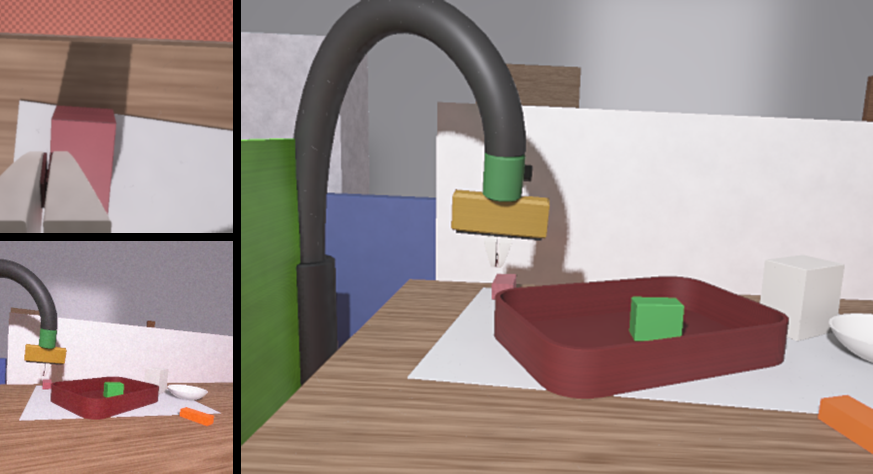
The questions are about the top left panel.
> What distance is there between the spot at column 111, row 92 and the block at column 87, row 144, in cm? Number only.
3.5
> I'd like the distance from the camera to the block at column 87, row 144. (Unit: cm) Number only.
15.2
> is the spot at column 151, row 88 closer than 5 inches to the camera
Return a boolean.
false
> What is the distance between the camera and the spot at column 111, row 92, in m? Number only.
0.171
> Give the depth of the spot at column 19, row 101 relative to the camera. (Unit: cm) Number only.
16.7
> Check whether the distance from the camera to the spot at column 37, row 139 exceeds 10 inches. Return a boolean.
false
